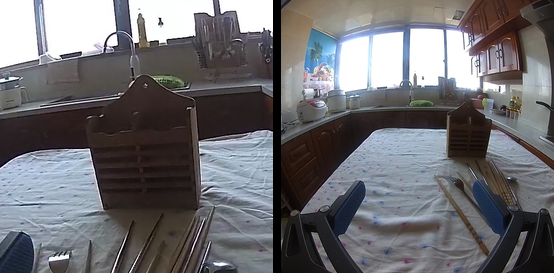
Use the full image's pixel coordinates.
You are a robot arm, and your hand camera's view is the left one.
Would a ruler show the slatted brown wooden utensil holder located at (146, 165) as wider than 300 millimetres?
no
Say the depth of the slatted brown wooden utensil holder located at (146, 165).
That's 40.7 centimetres.
